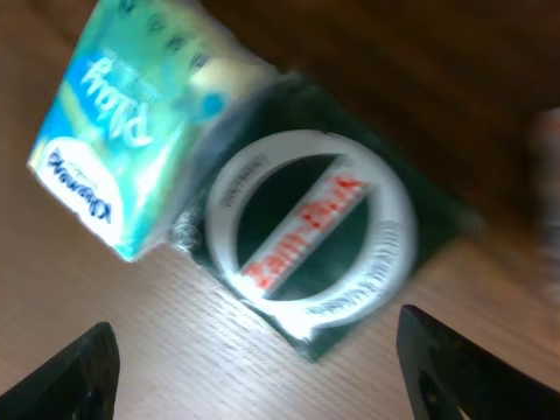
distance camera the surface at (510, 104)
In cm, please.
approx. 10.9 cm
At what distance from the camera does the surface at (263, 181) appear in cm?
approx. 10.3 cm
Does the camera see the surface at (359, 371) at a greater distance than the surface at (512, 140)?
yep
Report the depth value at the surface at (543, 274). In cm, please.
approx. 11.8 cm
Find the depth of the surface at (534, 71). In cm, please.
approx. 10.6 cm
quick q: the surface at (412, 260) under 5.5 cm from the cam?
nope
